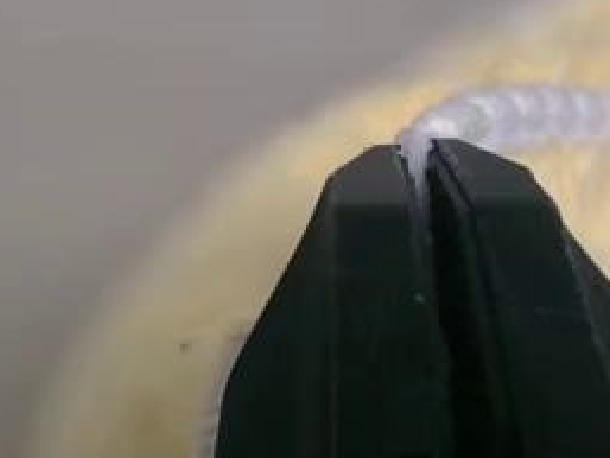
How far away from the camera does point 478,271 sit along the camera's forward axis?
7.3 centimetres

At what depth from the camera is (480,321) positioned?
69mm

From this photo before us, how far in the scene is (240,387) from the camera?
69mm

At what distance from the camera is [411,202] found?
0.08 m

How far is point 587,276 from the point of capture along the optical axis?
0.239 feet

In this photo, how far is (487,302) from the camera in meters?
0.07
